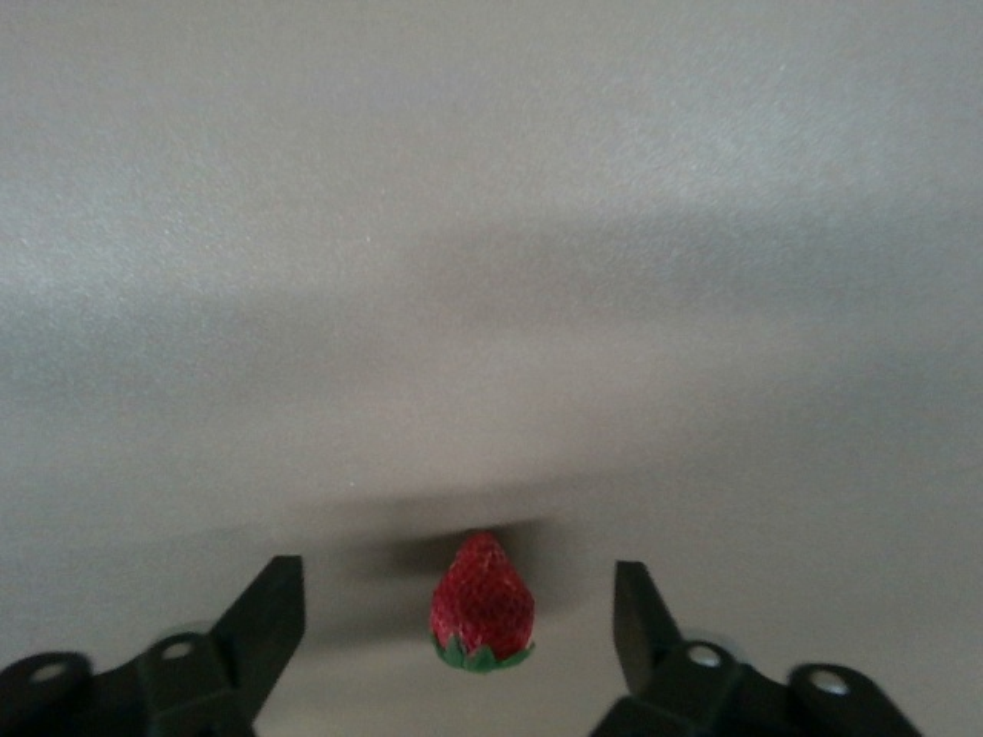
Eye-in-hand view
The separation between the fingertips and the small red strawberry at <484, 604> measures 0.8 cm.
